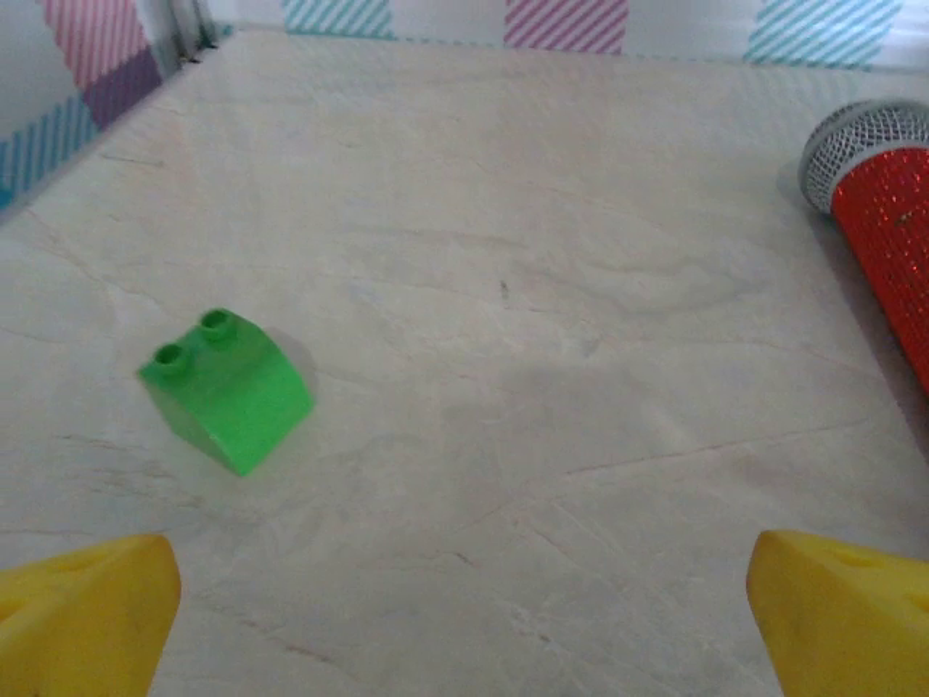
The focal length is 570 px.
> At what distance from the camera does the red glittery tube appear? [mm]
207 millimetres
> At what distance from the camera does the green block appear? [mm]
161 millimetres
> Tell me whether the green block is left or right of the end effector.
Left
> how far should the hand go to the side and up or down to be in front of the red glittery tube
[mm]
Right 156 millimetres and up 32 millimetres
